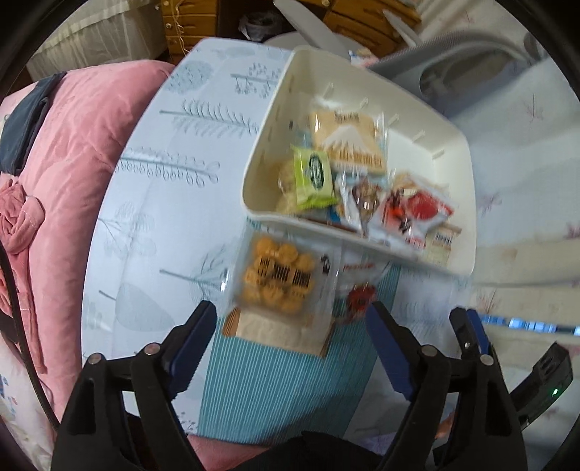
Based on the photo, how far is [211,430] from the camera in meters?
0.228

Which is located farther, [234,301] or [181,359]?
[234,301]

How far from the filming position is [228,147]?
0.887 ft

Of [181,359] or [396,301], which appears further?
[396,301]

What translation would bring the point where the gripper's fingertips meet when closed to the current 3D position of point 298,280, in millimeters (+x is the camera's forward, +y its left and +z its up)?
(97, -11, 0)

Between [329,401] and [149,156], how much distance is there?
43.4 centimetres

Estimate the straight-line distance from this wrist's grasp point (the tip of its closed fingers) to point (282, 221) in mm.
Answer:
81

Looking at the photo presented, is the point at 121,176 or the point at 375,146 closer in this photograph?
the point at 121,176

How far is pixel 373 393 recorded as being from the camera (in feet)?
0.941

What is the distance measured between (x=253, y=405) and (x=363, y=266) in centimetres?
24.8

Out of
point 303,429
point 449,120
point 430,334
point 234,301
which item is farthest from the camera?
point 449,120

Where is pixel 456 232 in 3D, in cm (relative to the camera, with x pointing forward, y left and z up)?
(24.5, -23.1, 1.8)

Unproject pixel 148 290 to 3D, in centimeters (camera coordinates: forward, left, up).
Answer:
(23.5, 17.4, -5.5)

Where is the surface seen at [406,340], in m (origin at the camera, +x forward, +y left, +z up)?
(0.077, -0.048, -0.039)

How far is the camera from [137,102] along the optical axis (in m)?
0.370

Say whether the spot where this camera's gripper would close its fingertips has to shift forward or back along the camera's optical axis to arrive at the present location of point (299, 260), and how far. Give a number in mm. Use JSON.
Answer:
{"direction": "forward", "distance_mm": 105}

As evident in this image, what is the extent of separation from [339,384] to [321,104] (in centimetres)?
42.9

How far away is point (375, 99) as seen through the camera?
0.894 feet

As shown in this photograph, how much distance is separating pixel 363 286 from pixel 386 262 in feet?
0.226

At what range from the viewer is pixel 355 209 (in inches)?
9.79

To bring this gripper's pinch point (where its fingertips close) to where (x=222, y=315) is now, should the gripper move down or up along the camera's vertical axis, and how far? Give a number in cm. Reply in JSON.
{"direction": "down", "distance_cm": 4.8}

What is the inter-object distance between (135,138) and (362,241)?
1.090 ft

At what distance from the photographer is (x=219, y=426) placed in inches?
9.16

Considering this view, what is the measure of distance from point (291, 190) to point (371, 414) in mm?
378

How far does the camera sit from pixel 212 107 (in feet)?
0.884

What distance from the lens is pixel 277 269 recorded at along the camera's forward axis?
0.226 meters

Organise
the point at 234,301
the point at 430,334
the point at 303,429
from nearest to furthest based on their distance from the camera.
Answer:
the point at 234,301, the point at 303,429, the point at 430,334
